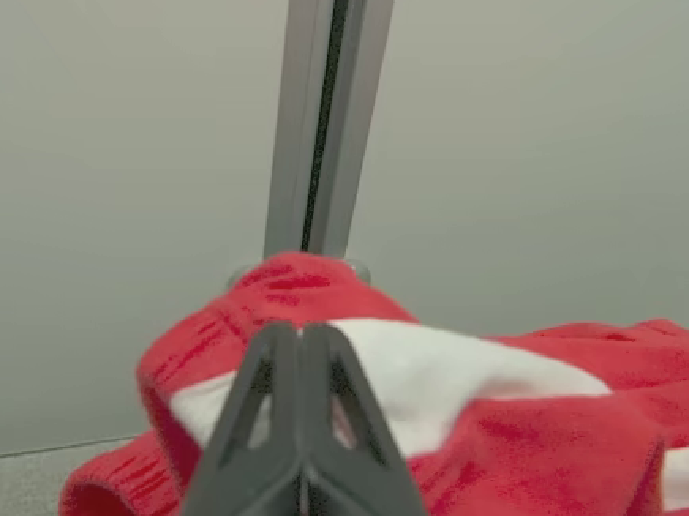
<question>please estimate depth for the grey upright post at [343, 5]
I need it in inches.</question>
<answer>19.7 in</answer>
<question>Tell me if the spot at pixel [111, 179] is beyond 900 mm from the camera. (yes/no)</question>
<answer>no</answer>
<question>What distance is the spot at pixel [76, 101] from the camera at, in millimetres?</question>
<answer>460 mm</answer>
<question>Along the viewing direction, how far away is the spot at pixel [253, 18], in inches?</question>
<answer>18.5 in</answer>
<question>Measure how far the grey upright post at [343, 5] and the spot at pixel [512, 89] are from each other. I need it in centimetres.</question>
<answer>13.7 cm</answer>
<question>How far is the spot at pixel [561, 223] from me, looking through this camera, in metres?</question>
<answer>0.642 m</answer>
